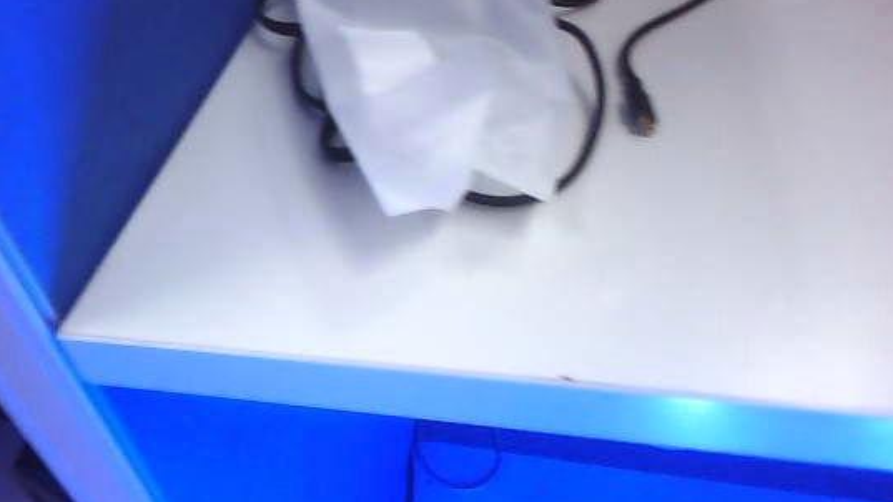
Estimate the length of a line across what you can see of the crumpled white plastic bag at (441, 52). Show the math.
Physical span ≈ 10.1 cm
Endpoints: (311, 66), (559, 41)
Apparent span = √((559 − 311)² + (66 − 41)²) = 249 px
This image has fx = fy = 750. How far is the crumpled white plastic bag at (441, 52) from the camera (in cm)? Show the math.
Distance from the camera = focal length × physical span ÷ apparent span = 750 × 10.1 ÷ 249 = 30.4 cm
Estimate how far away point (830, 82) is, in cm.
32.1
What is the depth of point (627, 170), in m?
0.292
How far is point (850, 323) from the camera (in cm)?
22.9
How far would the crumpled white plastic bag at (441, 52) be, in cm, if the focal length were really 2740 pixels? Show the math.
Distance from the camera = focal length × physical span ÷ apparent span = 2740 × 10.1 ÷ 249 = 111.1 cm
